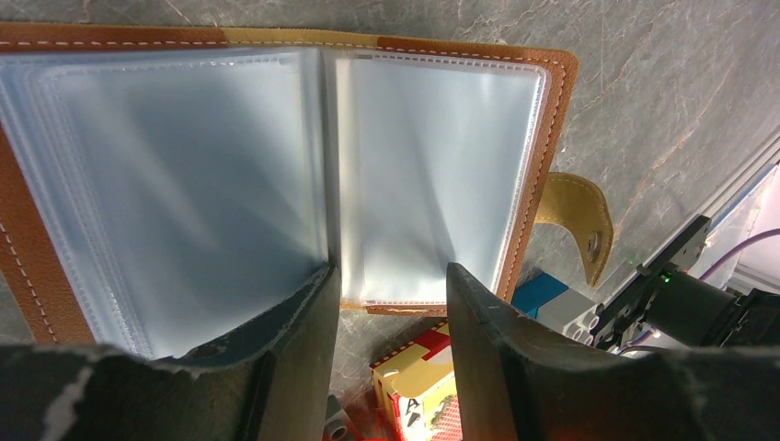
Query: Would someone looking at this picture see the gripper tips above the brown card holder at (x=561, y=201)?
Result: no
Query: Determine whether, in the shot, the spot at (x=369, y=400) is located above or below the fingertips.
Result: below
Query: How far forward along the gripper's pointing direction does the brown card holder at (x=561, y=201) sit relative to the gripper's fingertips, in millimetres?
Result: 15 mm
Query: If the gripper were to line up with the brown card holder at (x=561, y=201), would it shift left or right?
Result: right
